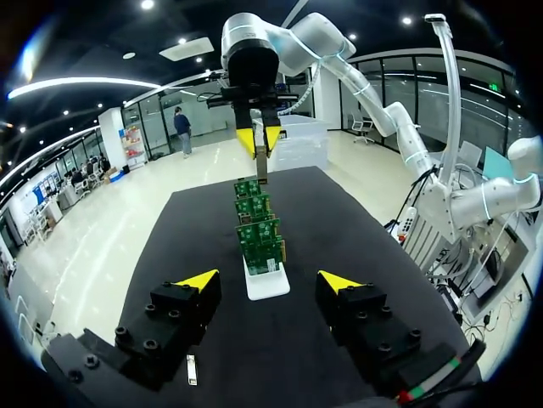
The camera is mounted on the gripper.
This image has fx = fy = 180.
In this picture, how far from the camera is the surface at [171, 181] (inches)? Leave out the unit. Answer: 120.7
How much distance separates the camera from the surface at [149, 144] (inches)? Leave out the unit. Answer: 185.1
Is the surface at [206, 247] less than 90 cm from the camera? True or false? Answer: true
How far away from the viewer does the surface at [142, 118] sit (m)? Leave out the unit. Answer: 4.212
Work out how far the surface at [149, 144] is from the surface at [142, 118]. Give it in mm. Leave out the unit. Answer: 987
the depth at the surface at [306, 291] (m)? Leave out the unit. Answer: 0.307
